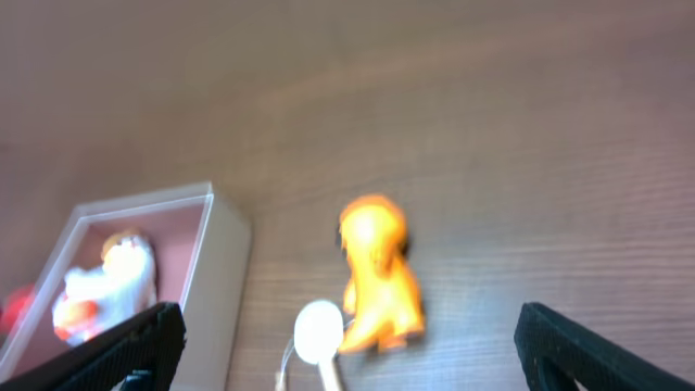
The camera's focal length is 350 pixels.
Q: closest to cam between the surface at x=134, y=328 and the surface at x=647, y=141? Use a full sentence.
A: Between the surface at x=134, y=328 and the surface at x=647, y=141, the lens is nearest to the surface at x=134, y=328.
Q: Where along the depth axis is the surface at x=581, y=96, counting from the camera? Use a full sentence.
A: The photo places the surface at x=581, y=96 at a depth of 413 millimeters.
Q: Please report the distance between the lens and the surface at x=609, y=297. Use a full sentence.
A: In camera coordinates, the surface at x=609, y=297 has a depth of 295 millimeters.
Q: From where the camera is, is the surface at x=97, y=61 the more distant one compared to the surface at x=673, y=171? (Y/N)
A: Y
